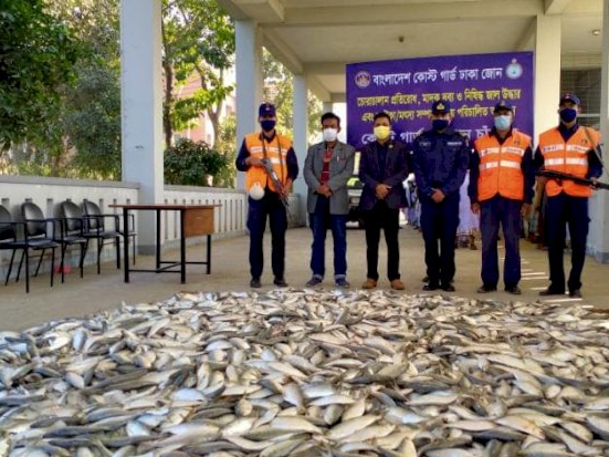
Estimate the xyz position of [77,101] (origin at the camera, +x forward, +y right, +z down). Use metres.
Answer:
(20.81, -6.92, -3.88)

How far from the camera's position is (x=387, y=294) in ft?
21.3

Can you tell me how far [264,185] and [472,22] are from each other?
39.6ft

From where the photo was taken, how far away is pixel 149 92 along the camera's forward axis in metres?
11.2

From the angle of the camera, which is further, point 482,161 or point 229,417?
point 482,161

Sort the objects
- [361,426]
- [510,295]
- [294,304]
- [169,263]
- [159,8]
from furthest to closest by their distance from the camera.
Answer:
[159,8] > [169,263] > [510,295] > [294,304] > [361,426]

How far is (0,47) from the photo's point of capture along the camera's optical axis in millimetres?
10526

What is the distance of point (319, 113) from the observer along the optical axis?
121 ft

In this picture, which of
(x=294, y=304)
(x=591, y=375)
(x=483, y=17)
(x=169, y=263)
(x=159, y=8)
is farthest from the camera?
(x=483, y=17)

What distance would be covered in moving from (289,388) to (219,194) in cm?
1278

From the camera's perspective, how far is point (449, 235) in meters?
7.36

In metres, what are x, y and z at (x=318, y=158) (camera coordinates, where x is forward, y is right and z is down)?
(7.80, 0.17, -0.80)

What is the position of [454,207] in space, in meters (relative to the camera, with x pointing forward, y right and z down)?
(7.31, 1.64, -0.23)

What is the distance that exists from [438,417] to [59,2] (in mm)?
19676

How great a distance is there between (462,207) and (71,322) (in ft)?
31.1

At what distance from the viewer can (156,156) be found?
1151cm

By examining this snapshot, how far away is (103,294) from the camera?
7.26 meters

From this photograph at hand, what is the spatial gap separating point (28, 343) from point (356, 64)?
30.5ft

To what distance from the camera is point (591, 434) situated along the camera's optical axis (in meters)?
2.77

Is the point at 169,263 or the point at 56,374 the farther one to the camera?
the point at 169,263

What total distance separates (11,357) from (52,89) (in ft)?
30.1

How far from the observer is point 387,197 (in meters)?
7.46

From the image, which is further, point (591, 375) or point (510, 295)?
point (510, 295)
